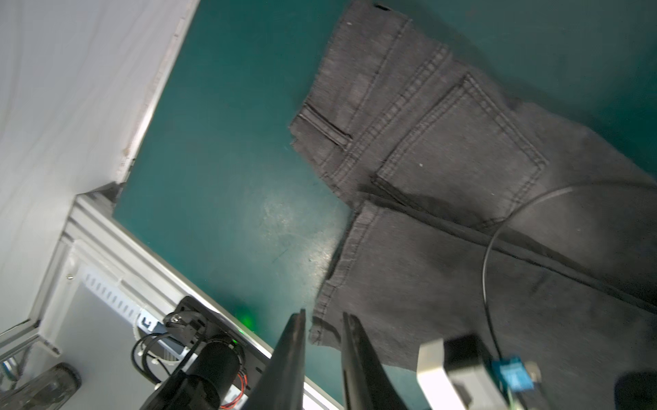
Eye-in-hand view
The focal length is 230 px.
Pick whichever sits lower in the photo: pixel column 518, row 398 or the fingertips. Pixel column 518, row 398.
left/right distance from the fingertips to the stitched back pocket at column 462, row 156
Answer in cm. Right by 14.3 cm.
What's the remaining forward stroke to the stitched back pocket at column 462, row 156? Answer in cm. 17.3 cm.
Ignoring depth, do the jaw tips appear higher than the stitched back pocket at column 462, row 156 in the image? No.
